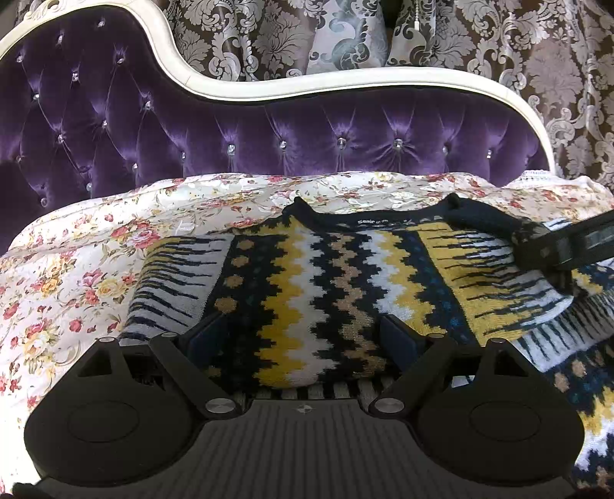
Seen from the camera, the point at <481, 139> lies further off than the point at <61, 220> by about 4 in.
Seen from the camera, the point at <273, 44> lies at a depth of 16 in.
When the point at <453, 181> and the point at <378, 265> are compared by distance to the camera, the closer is the point at <378, 265>.
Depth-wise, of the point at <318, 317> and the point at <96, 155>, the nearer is the point at <318, 317>.
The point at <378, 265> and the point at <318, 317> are 2 in apart.
